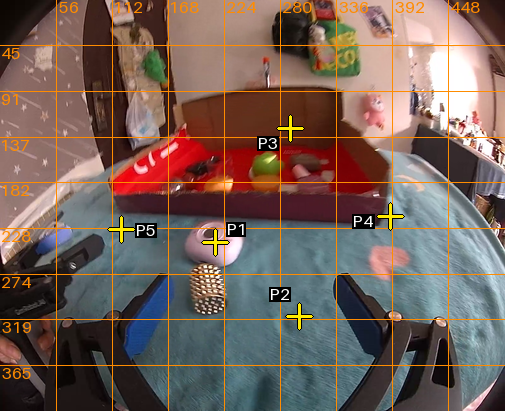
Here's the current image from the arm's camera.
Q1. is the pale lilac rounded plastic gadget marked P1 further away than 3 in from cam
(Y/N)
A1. Y

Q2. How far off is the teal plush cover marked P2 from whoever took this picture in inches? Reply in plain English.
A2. 4.7 in from the camera.

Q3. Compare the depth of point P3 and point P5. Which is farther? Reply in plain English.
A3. Probably point P3.

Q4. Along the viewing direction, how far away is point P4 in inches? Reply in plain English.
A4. It's about 7.5 in away.

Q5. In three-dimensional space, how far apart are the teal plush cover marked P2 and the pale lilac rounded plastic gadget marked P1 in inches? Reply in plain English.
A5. I get 3.5 in.

